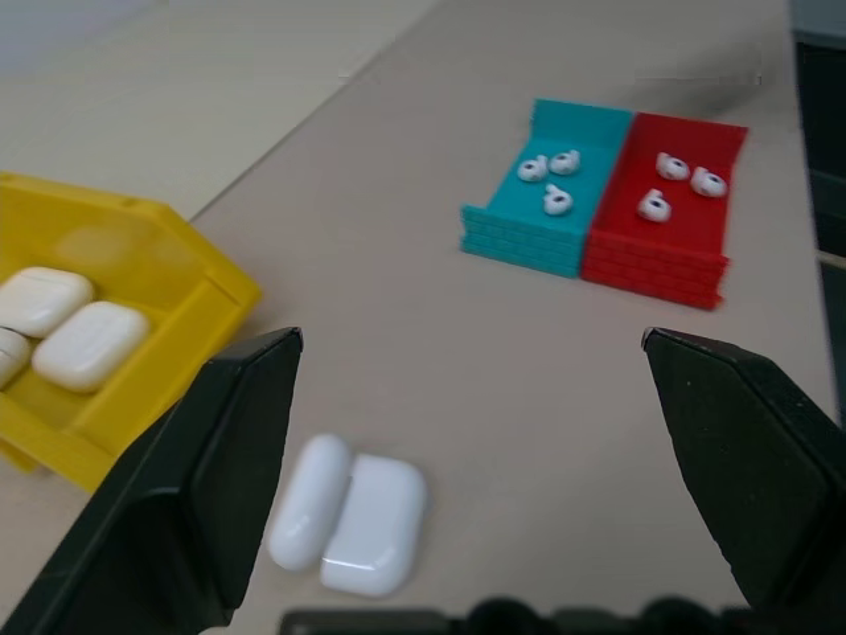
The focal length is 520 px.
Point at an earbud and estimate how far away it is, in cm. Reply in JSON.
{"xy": [670, 168], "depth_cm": 33.6}
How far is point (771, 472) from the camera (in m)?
0.07
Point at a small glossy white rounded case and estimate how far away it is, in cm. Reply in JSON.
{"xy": [86, 349], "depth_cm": 25.3}
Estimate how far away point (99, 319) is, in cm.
26.5
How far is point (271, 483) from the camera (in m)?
0.08
